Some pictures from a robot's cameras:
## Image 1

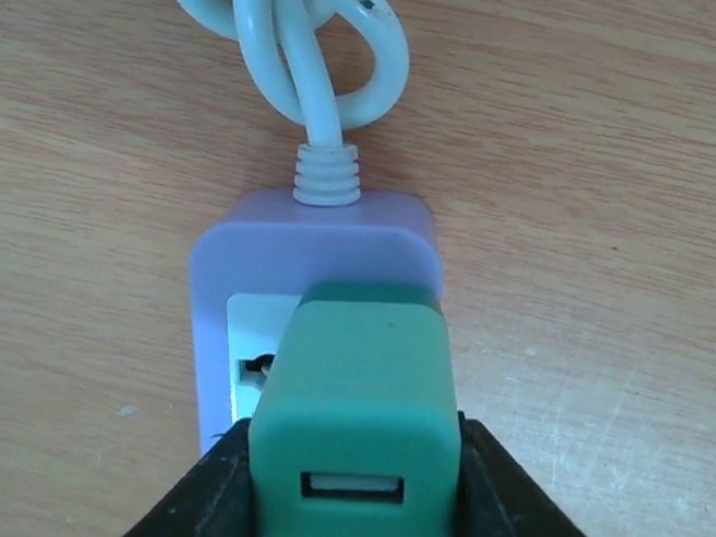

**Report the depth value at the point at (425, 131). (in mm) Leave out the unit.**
131

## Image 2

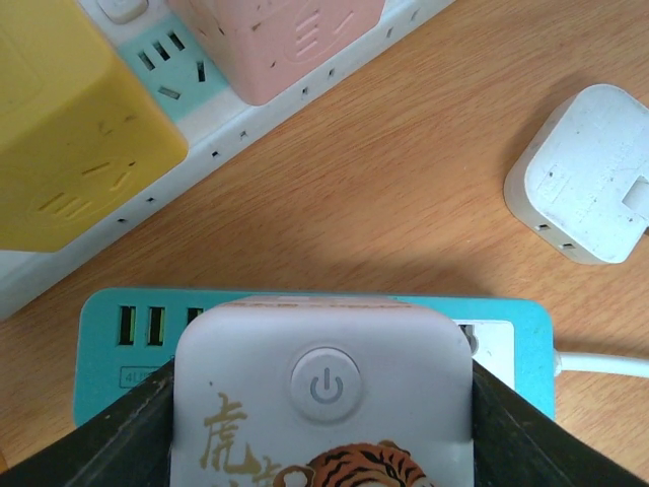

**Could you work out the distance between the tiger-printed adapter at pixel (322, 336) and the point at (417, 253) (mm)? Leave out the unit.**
94

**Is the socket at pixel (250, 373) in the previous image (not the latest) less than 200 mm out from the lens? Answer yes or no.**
Yes.

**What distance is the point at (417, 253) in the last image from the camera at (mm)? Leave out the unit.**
157

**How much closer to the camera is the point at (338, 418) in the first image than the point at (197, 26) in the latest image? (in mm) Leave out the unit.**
42

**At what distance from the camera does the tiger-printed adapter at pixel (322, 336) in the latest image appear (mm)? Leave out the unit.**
71

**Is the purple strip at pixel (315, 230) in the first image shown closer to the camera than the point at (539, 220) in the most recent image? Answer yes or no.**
Yes.

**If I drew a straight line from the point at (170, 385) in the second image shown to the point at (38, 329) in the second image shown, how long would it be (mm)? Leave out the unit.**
102

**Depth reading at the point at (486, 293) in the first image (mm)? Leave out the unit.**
142

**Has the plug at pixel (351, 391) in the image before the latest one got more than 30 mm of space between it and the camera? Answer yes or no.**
Yes.

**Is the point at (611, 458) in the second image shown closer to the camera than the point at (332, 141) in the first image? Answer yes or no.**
No.

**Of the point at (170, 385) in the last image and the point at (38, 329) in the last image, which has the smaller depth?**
point at (170, 385) in the last image

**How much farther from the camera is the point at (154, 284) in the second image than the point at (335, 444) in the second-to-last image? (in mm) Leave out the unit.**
75

